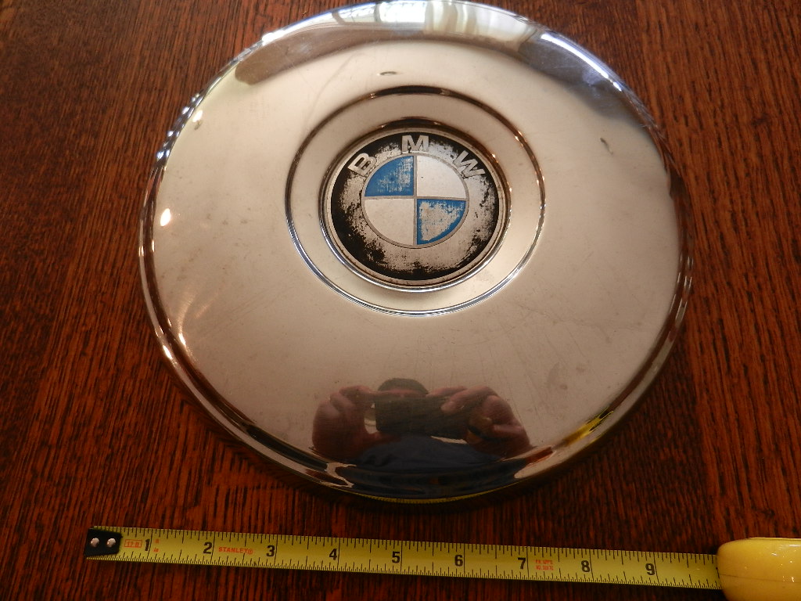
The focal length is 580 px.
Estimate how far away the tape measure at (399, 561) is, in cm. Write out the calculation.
Edges: (87, 541), (719, 573)
True span ≈ 25.6 cm
Span in pixels = √((719 − 87)² + (573 − 541)²) = 633 px
Distance = focal length × true span ÷ span in pixels = 580 × 25.6 ÷ 633 = 23.5 cm
